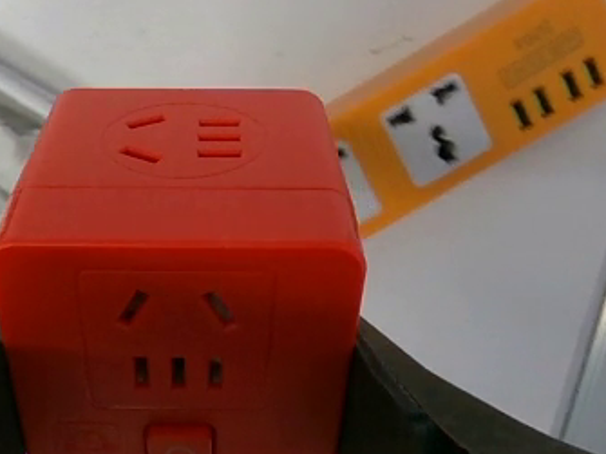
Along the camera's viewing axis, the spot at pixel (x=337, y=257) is 10.8 cm out.
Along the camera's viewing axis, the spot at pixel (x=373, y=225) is 29.0 cm out.
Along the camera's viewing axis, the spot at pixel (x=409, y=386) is 10.2 cm out.
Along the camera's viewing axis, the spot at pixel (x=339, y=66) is 30.2 cm out.
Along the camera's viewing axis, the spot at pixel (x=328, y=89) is 30.4 cm out.
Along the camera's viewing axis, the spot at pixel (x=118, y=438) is 12.5 cm out.
